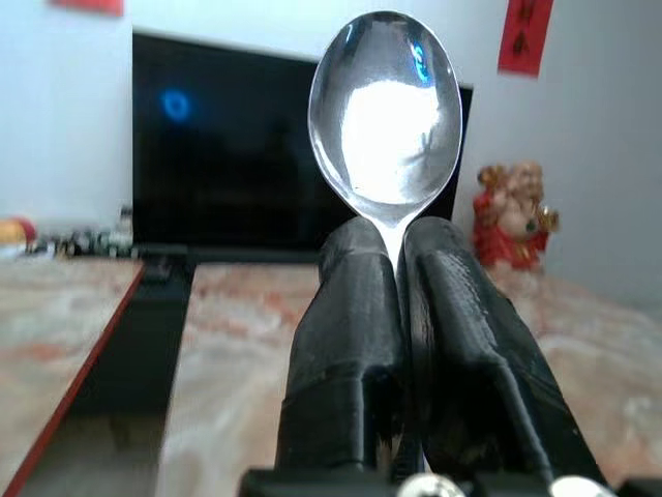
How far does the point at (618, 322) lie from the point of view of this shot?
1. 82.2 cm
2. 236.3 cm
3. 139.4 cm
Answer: 1.
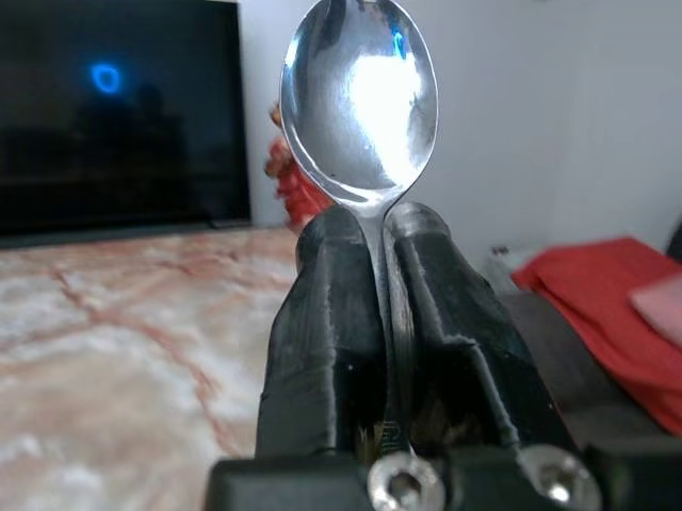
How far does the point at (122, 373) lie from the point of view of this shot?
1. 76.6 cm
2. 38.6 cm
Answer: 2.
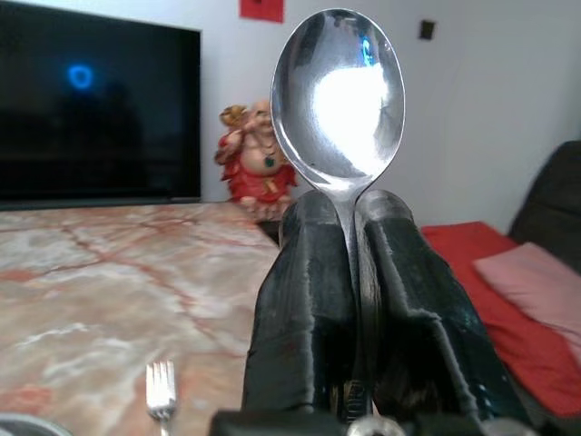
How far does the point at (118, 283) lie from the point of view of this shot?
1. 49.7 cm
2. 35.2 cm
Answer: 1.
